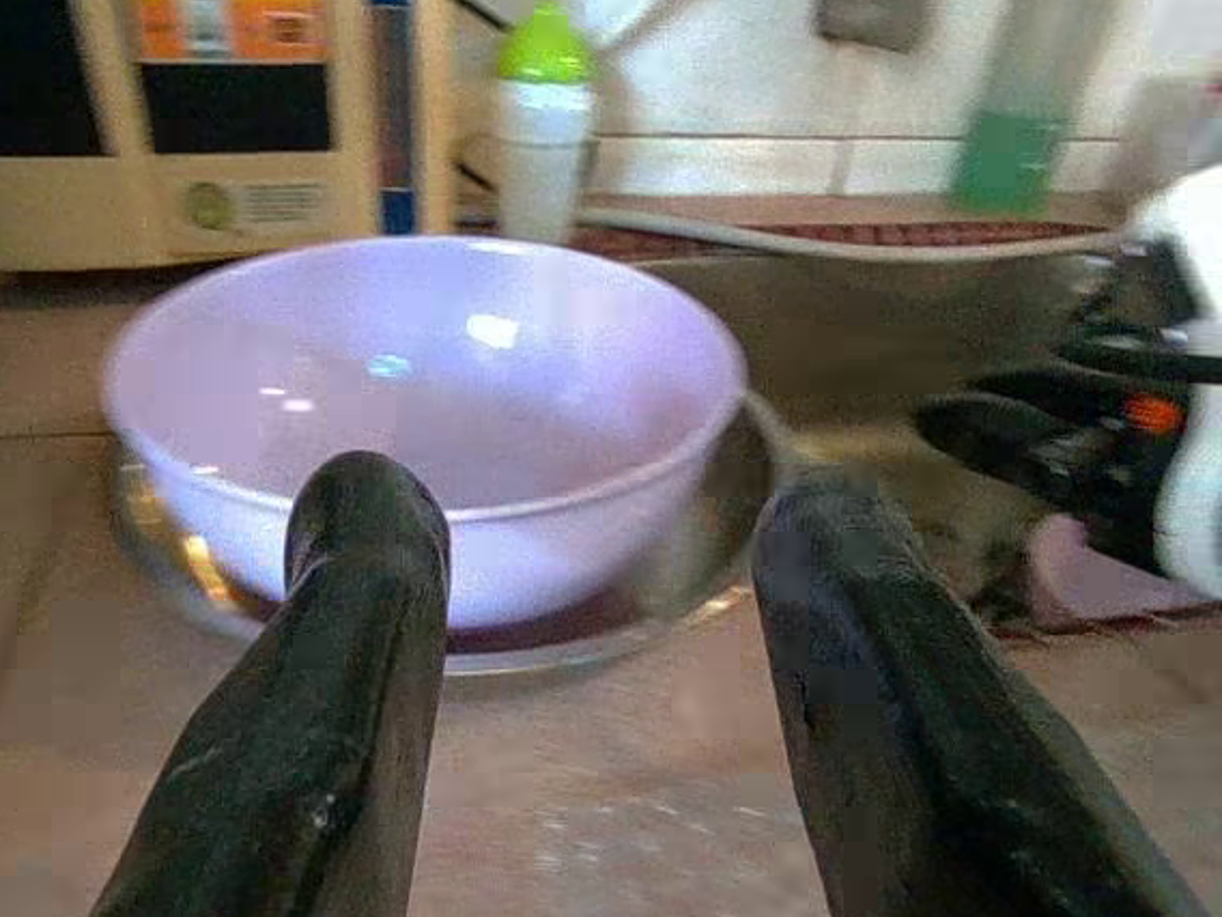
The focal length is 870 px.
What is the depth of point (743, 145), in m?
0.562
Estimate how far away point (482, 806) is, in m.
0.182
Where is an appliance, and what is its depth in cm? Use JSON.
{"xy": [115, 121], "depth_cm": 32.4}
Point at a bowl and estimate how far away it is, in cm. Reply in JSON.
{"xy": [560, 390], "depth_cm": 26.2}
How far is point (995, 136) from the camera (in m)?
0.556
